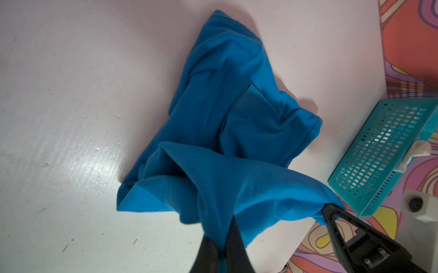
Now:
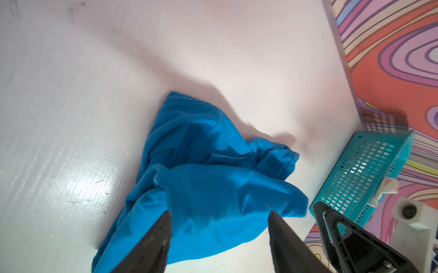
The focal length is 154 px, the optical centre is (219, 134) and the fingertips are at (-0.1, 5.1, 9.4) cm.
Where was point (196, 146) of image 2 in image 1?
[234, 77]
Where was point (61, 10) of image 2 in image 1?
out of view
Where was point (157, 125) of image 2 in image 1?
[202, 39]
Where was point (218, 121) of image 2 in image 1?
[259, 51]
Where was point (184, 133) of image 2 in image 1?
[227, 55]
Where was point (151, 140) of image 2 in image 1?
[194, 55]
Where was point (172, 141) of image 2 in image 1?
[215, 61]
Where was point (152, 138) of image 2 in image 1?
[196, 53]
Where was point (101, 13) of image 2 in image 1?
out of view
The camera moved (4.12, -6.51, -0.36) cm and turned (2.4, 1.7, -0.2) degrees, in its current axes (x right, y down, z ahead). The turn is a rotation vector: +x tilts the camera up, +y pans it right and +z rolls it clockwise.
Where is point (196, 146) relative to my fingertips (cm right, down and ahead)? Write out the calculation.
Same point in image 1: (234, 77)
Lens distortion: small
With the camera's turn undone = (234, 77) rotated by (-2.4, -1.7, 0.2) degrees = (229, 84)
Parallax in y = 84 - 146 = -62 px
Pixels from centre = 84 - 134 = -50 px
Depth = (focal length * move down - pixels from centre * move ahead) / parallax = (154 * (-6.51) - (-50) * (-0.36)) / (-62) = (-1002.54 - 18) / (-62) = -1020.54 / (-62) = 16.5 cm
Right of the camera = (x - centre x) * depth / focal length = (196 - 219) * 16.5 / 154 = -2.5 cm
Down from the camera = (y - centre y) * depth / focal length = (146 - 134) * 16.5 / 154 = 1.3 cm
From the fingertips = (right, down, depth) - fingertips = (-2.5, 1.3, 16.5) - (-0.1, 5.1, 9.4) = (-2.4, -3.8, 7.1) cm
Between the fingers? no
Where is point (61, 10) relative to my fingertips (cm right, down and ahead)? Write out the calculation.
Same point in image 1: out of view, so can't triangulate
Estimated depth: about 10.1 cm
Right of the camera: about -10.5 cm
Down from the camera: about -7.7 cm
From the fingertips = (right, down, depth) - fingertips = (-10.5, -7.7, 10.1) - (-0.1, 5.1, 9.4) = (-10.4, -12.8, 0.7) cm
Between the fingers? no
